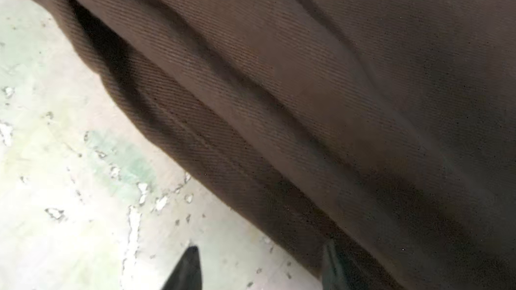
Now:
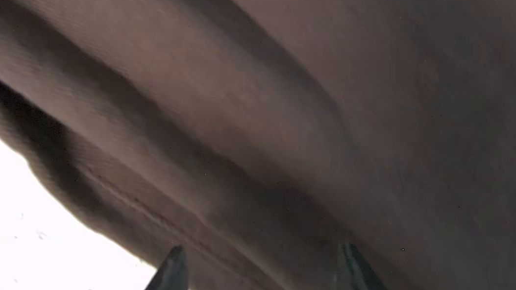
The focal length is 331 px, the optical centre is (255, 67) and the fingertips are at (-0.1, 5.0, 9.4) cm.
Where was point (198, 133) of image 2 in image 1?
[238, 62]
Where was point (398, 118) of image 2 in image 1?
[410, 61]
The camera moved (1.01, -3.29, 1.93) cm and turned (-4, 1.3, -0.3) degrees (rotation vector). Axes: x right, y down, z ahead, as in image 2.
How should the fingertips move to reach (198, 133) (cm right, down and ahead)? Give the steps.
In image 1: (238, 62)
Lens distortion: small
Corrected for the turn = (238, 62) rotated by (4, -1.3, 0.3) degrees = (230, 39)
Shift in y = 39 - 133 = -94 px
Pixels from centre = 39 - 67 = -28 px
Depth = (focal length · move down - pixels from centre · move ahead) / shift = (331 · (-3.29) - (-28) · 1.93) / (-94) = (-1088.99 - (-54.04)) / (-94) = -1034.95 / (-94) = 11.0 cm
Right of the camera = (x - centre x) · depth / focal length = (198 - 255) · 11.0 / 331 = -1.9 cm
Down from the camera = (y - centre y) · depth / focal length = (133 - 67) · 11.0 / 331 = 2.2 cm
From the fingertips = (right, down, depth) - fingertips = (-1.9, 2.2, 11.0) - (-0.1, 5.0, 9.4) = (-1.8, -2.8, 1.6) cm
Between the fingers? no
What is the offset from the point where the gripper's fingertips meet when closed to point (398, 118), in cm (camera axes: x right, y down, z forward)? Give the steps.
In image 1: (410, 61)
Lens distortion: small
Corrected for the turn = (410, 61) rotated by (4, -1.3, 0.3) degrees = (402, 39)
Shift in y = 39 - 118 = -79 px
Pixels from centre = 39 - 67 = -28 px
Depth = (focal length · move down - pixels from centre · move ahead) / shift = (331 · (-3.29) - (-28) · 1.93) / (-79) = (-1088.99 - (-54.04)) / (-79) = -1034.95 / (-79) = 13.1 cm
Right of the camera = (x - centre x) · depth / focal length = (398 - 255) · 13.1 / 331 = 5.7 cm
Down from the camera = (y - centre y) · depth / focal length = (118 - 67) · 13.1 / 331 = 2.0 cm
From the fingertips = (right, down, depth) - fingertips = (5.7, 2.0, 13.1) - (-0.1, 5.0, 9.4) = (5.8, -3.0, 3.7) cm
Between the fingers? no
